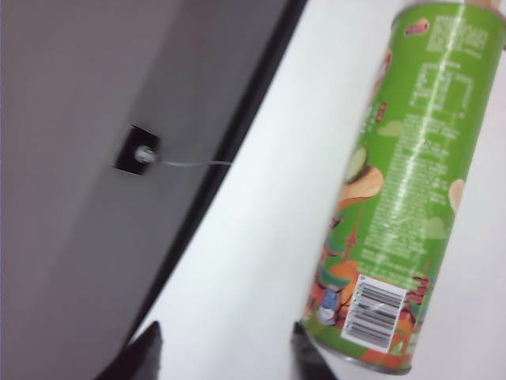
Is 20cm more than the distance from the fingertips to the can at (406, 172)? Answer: Yes.
